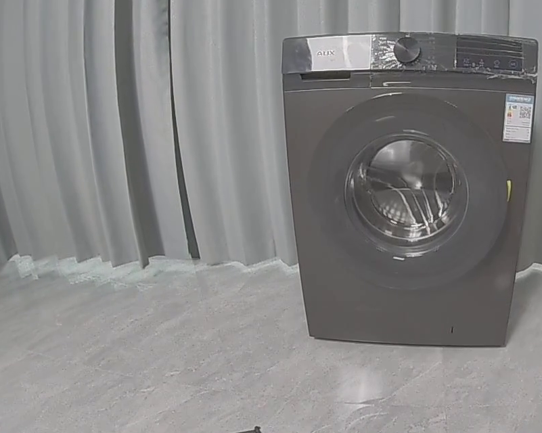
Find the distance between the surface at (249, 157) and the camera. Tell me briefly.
Somewhere near 1.57 m.
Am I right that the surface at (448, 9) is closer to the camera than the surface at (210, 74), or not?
Yes.
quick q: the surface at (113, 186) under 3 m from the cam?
Yes.
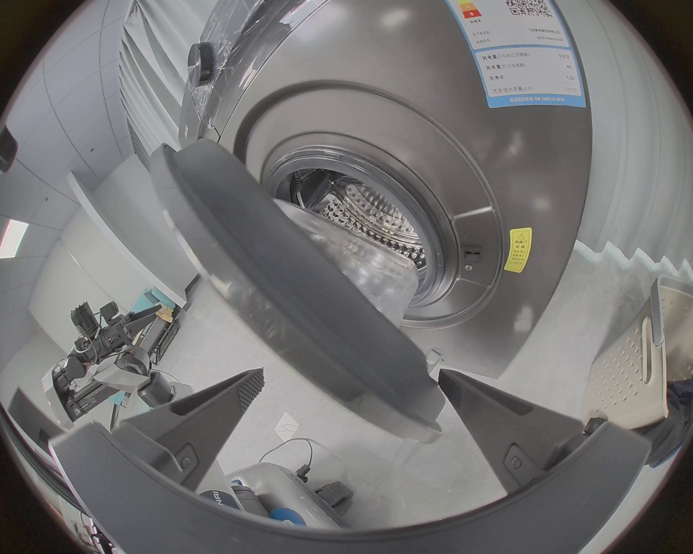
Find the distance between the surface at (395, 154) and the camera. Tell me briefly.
Somewhere near 0.14 m.
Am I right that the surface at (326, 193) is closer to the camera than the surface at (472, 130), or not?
No.
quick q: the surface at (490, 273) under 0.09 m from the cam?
No.
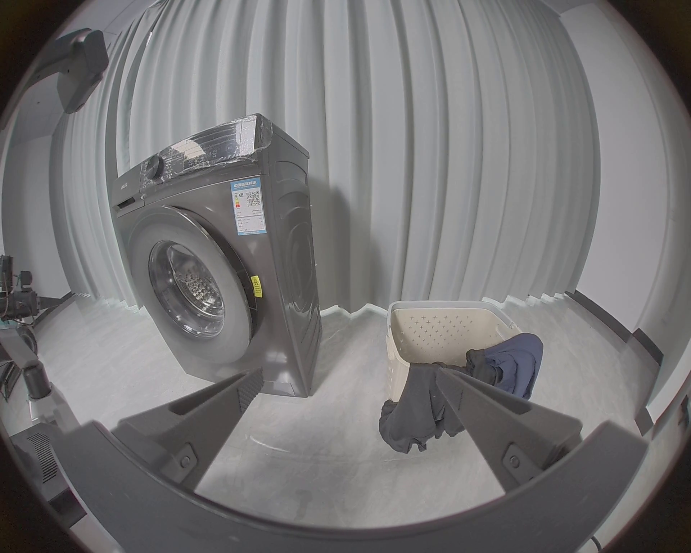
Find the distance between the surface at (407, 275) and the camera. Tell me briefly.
Somewhere near 1.05 m.
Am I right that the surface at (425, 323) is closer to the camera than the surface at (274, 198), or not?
No.
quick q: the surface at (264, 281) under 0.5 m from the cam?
Yes.
